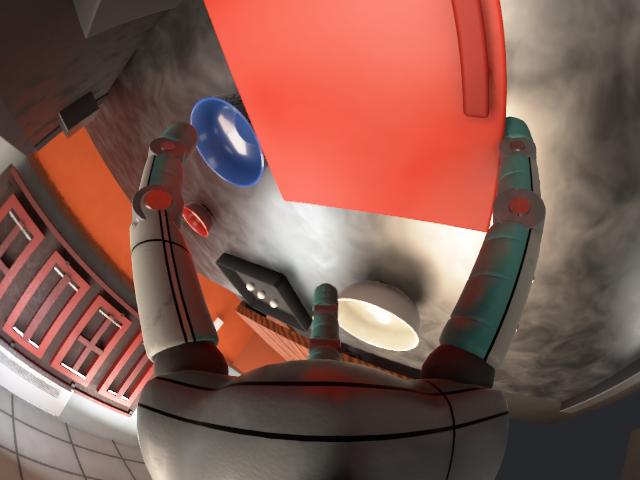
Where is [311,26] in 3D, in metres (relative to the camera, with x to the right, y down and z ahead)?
(-0.004, -0.093, 0.083)

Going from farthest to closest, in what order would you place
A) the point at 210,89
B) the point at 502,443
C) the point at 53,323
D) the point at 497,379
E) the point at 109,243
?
1. the point at 109,243
2. the point at 53,323
3. the point at 497,379
4. the point at 210,89
5. the point at 502,443

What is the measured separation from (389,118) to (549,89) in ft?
0.38

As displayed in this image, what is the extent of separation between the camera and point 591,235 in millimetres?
123

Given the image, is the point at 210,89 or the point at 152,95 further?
the point at 152,95

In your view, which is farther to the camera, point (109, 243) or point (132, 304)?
point (132, 304)

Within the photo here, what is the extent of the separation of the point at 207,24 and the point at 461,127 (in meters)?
0.25

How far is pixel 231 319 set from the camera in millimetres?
4618

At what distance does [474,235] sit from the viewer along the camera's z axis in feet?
0.66

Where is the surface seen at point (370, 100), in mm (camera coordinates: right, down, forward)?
(22, -62, 99)

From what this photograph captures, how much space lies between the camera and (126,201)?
2.62 m

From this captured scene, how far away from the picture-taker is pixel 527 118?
0.365ft

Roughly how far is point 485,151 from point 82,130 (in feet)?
11.89

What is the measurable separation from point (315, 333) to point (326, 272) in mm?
241

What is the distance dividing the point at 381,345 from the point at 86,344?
3551mm

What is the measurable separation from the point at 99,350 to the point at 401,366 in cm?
411.6

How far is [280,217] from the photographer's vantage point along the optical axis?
0.34m

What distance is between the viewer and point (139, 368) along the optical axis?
8.653 feet

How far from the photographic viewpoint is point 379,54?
8.1 cm

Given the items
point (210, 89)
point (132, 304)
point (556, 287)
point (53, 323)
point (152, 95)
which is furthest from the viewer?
point (132, 304)

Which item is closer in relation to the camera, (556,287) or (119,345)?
(556,287)

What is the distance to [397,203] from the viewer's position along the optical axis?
0.440 ft

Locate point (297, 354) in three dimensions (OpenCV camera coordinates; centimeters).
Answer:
(-16.1, 82.1, 168.9)
